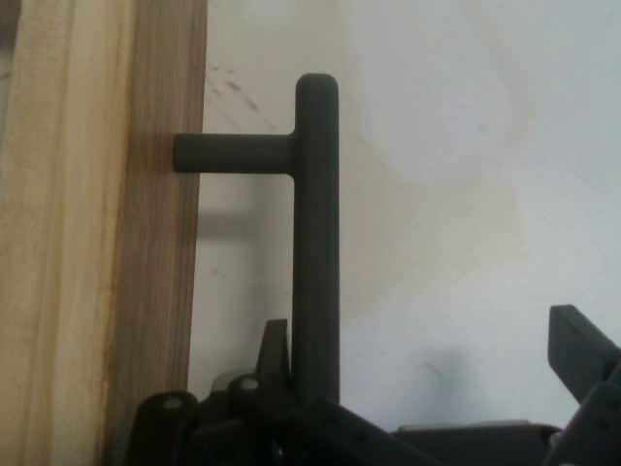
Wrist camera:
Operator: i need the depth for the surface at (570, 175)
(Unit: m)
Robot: From the viewpoint of this photo, the surface at (570, 175) is 0.274 meters away.
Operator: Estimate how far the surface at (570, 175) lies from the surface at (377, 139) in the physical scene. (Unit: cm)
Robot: The segment joining the surface at (377, 139) and the surface at (570, 175) has a length of 9.0 centimeters.
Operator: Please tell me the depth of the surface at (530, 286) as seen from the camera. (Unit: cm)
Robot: In camera coordinates, the surface at (530, 286) has a depth of 26.1 centimeters.
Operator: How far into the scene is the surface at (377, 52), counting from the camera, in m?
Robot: The surface at (377, 52) lies at roughly 0.286 meters from the camera.
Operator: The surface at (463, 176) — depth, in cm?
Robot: In camera coordinates, the surface at (463, 176) has a depth of 27.3 centimeters.
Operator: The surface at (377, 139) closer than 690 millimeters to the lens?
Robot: yep
